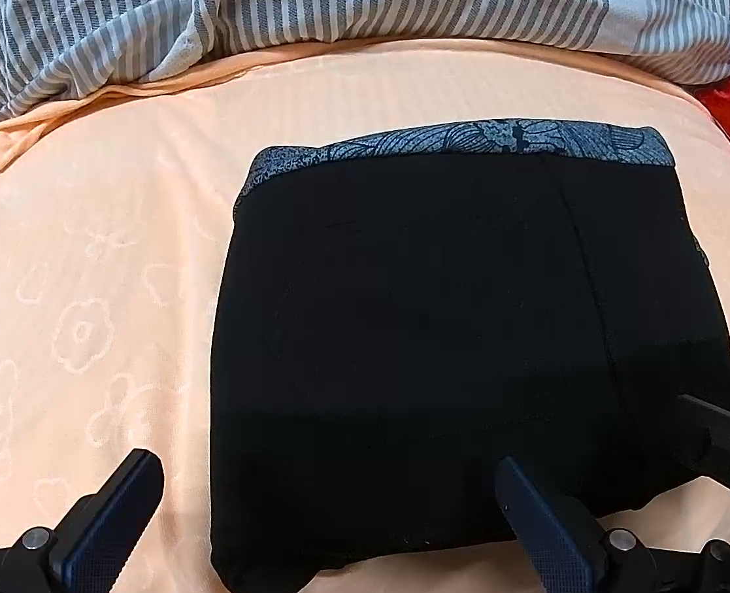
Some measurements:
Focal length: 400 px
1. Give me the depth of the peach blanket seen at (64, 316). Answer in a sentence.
The peach blanket seen at (64, 316) has a depth from the camera of 20.8 centimetres.
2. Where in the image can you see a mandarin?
The camera can't see the mandarin from here.
